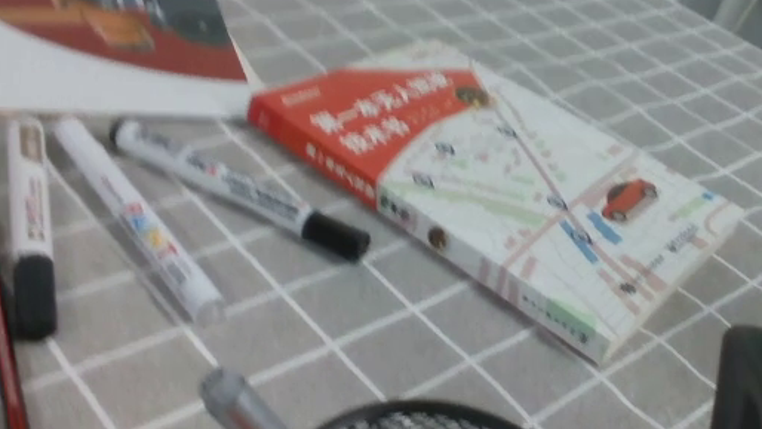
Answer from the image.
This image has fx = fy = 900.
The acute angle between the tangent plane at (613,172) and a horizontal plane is 1°.
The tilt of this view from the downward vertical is 55°.
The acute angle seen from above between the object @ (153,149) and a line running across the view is 27°.
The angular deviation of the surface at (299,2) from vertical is 90°.
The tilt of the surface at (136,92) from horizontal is 1°.
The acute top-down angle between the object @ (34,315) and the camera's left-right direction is 71°.
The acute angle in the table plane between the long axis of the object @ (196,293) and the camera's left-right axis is 54°.
